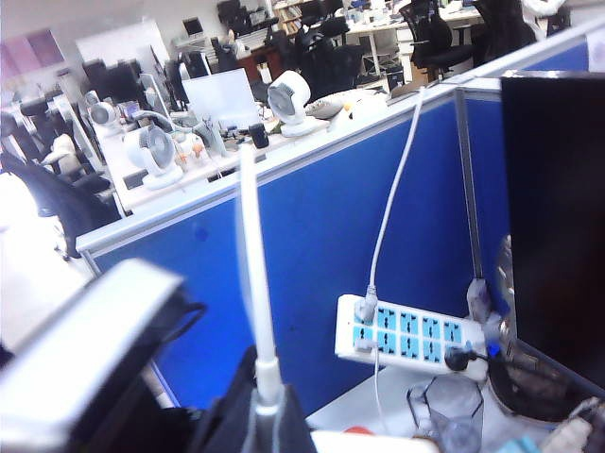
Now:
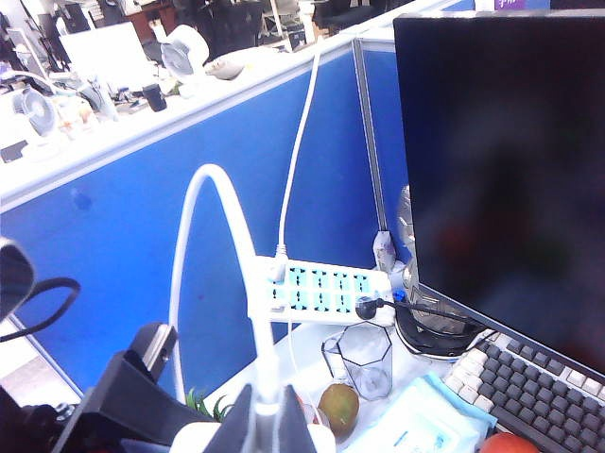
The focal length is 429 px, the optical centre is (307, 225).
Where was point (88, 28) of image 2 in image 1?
[206, 73]
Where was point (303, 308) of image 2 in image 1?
[391, 351]
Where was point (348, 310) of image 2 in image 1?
[437, 359]
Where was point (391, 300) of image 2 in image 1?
[485, 353]
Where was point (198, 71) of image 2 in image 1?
[299, 111]
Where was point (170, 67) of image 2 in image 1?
[274, 108]
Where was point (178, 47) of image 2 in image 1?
[283, 90]
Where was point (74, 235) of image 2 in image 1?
[190, 263]
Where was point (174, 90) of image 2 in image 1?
[276, 128]
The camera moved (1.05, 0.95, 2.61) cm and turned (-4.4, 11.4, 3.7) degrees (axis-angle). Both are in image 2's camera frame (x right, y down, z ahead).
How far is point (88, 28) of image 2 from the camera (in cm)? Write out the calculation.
In image 1: (206, 73)
Lens distortion: small
Without the rotation = (206, 73) rotated by (4.4, -11.4, -3.7) degrees = (93, 32)
Shift in x = 93 − 88 = 5 px, too small to triangulate
Depth by eye ≈ 254.7 cm
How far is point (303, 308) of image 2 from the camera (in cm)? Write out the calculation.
In image 1: (391, 351)
Lens distortion: small
Without the rotation = (391, 351) rotated by (4.4, -11.4, -3.7) degrees = (310, 311)
Shift in x = 310 − 303 = 7 px, too small to triangulate
Depth by eye ≈ 67.9 cm
